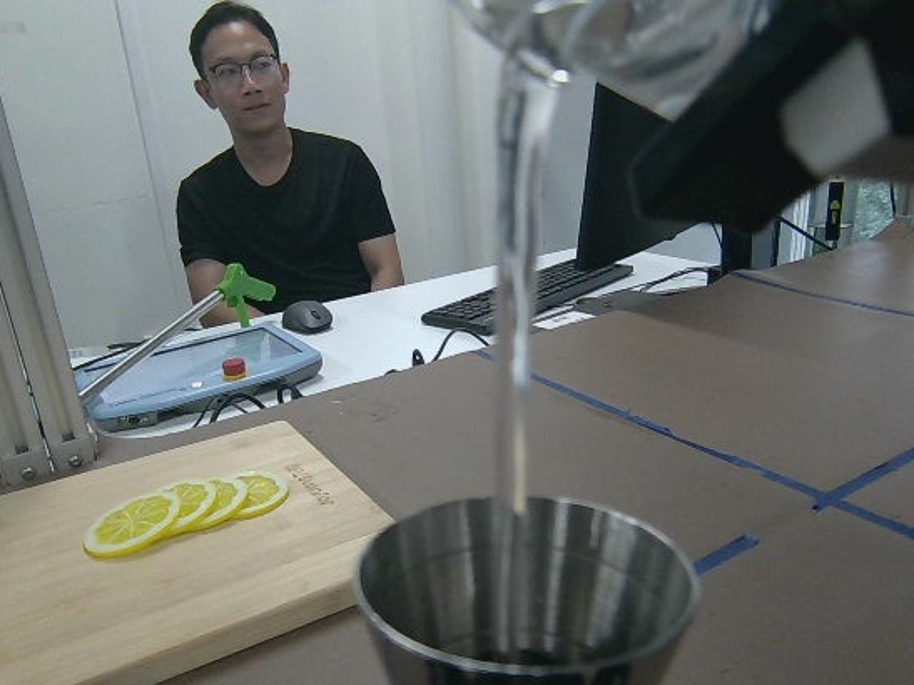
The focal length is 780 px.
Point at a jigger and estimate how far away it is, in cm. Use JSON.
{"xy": [525, 644], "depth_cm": 13.7}
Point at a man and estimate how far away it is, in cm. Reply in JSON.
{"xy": [288, 204], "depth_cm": 170.4}
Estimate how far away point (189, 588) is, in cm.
41.5
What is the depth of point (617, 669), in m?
0.094
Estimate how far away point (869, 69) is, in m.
0.079
